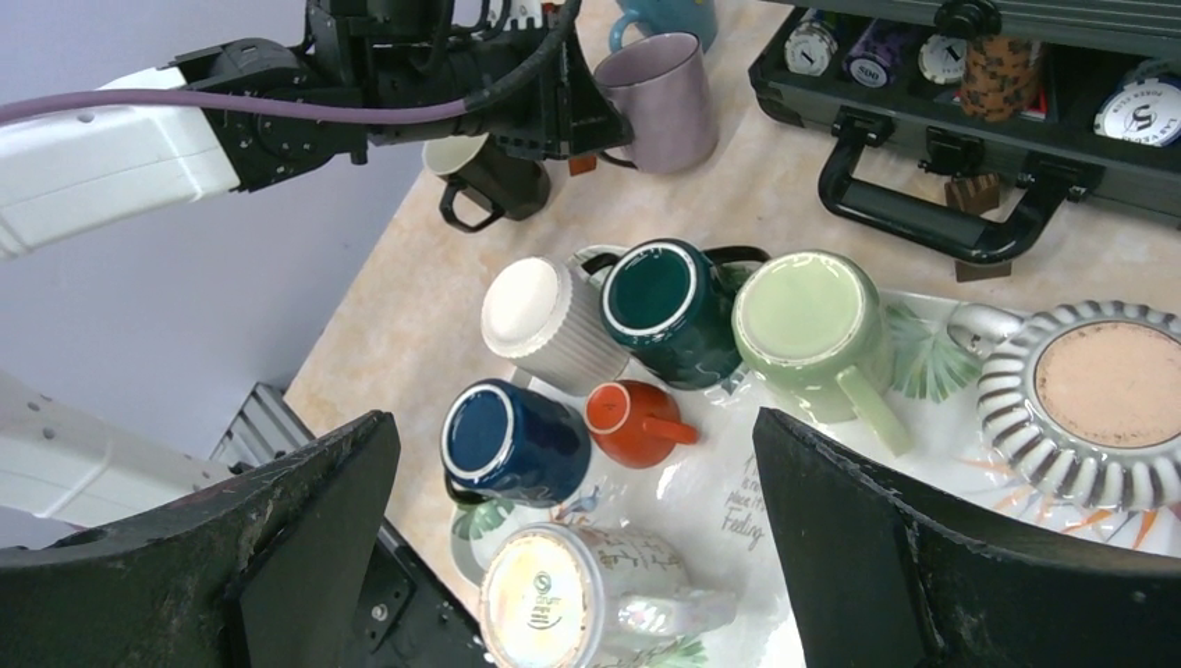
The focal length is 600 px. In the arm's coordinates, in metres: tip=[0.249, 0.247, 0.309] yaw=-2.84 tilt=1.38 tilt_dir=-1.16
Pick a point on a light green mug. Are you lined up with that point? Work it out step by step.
Light green mug: at (809, 319)
Going straight down, the gripper lands at: (813, 557)
Offset right in the picture ~ 0.035 m
Offset up in the picture ~ 0.114 m
Picture right, in the arm's axes = (cos(yaw), sin(yaw)) = (cos(-2.84), sin(-2.84)) = (-0.955, -0.297)
Picture up, in the arm's axes = (-sin(yaw), cos(yaw)) = (0.297, -0.955)
Move = offset right * picture right + offset up * picture up = 0.035 * (-0.955, -0.297) + 0.114 * (0.297, -0.955) = (0.000, -0.119) m
Goal = tip + move = (0.249, 0.247) + (0.000, -0.119) = (0.249, 0.128) m
Distance to move = sqrt(0.000**2 + (-0.119)**2) = 0.119 m
Lined up (within 0.02 m)? 0.119 >= 0.02, so no
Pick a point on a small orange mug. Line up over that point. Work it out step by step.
Small orange mug: at (637, 427)
Going straight down, the gripper lands at: (813, 557)
Offset right in the picture ~ -0.094 m
Offset up in the picture ~ 0.086 m
Picture right, in the arm's axes = (cos(yaw), sin(yaw)) = (cos(-2.84), sin(-2.84)) = (-0.955, -0.297)
Picture up, in the arm's axes = (-sin(yaw), cos(yaw)) = (0.297, -0.955)
Move = offset right * picture right + offset up * picture up = -0.094 * (-0.955, -0.297) + 0.086 * (0.297, -0.955) = (0.115, -0.054) m
Goal = tip + move = (0.249, 0.247) + (0.115, -0.054) = (0.364, 0.193) m
Distance to move = sqrt(0.115**2 + (-0.054)**2) = 0.127 m
Already lined up (within 0.02 m)? 0.127 >= 0.02, so no
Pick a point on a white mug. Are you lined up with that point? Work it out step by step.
White mug: at (588, 597)
Going straight down, the gripper lands at: (813, 557)
Offset right in the picture ~ -0.095 m
Offset up in the picture ~ -0.026 m
Picture right, in the arm's axes = (cos(yaw), sin(yaw)) = (cos(-2.84), sin(-2.84)) = (-0.955, -0.297)
Picture up, in the arm's axes = (-sin(yaw), cos(yaw)) = (0.297, -0.955)
Move = offset right * picture right + offset up * picture up = -0.095 * (-0.955, -0.297) + (-0.026) * (0.297, -0.955) = (0.083, 0.053) m
Goal = tip + move = (0.249, 0.247) + (0.083, 0.053) = (0.332, 0.300) m
Distance to move = sqrt(0.083**2 + 0.053**2) = 0.098 m
Lined up (within 0.02 m)? 0.098 >= 0.02, so no
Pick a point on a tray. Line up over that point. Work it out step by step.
Tray: at (691, 500)
Going straight down, the gripper lands at: (813, 557)
Offset right in the picture ~ -0.076 m
Offset up in the picture ~ 0.043 m
Picture right, in the arm's axes = (cos(yaw), sin(yaw)) = (cos(-2.84), sin(-2.84)) = (-0.955, -0.297)
Picture up, in the arm's axes = (-sin(yaw), cos(yaw)) = (0.297, -0.955)
Move = offset right * picture right + offset up * picture up = -0.076 * (-0.955, -0.297) + 0.043 * (0.297, -0.955) = (0.085, -0.018) m
Goal = tip + move = (0.249, 0.247) + (0.085, -0.018) = (0.334, 0.229) m
Distance to move = sqrt(0.085**2 + (-0.018)**2) = 0.087 m
Already lined up (within 0.02 m)? 0.087 >= 0.02, so no
